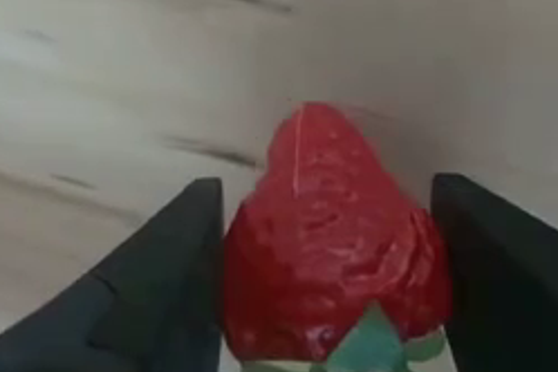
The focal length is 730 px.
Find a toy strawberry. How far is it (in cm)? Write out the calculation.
Location: (337, 265)
Opposite edges: (225, 308), (448, 273)
Apparent size = sqrt((448 - 225)^2 + (308 - 273)^2) = 226 px
Actual size: about 2.8 cm
Distance = focal length * actual size / apparent size = 730 * 2.8 / 226 = 9.0 cm
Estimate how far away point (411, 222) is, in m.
0.091
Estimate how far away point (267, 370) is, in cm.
9.0
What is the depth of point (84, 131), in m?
0.125
